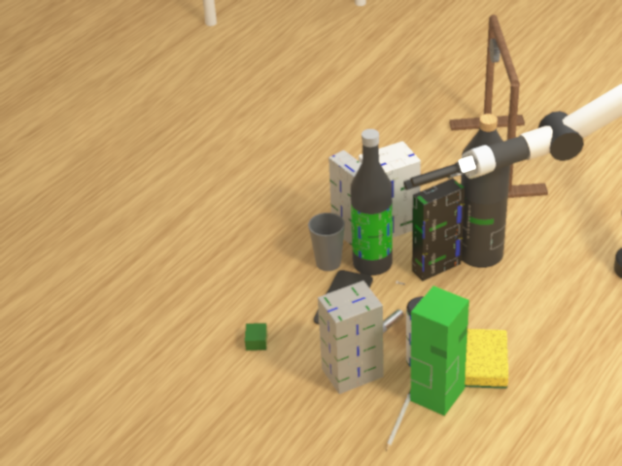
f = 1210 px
Between the point at x=389, y=6 and the box near x=351, y=337, the object deeper in the scene is the point at x=389, y=6.
The camera's distance to the cup near x=327, y=240 comes out to 2.24 m.
Measured from the camera, the point at x=441, y=257 is 2.25 m away.
The real-world distance between the bottle near x=485, y=205 and the box near x=351, y=337 is approximately 0.39 m.
Between the point at x=477, y=267 and the point at x=427, y=341, the one lying at greater depth is the point at x=477, y=267.
The camera is separated from the bottle near x=485, y=205 by 2.19 m.
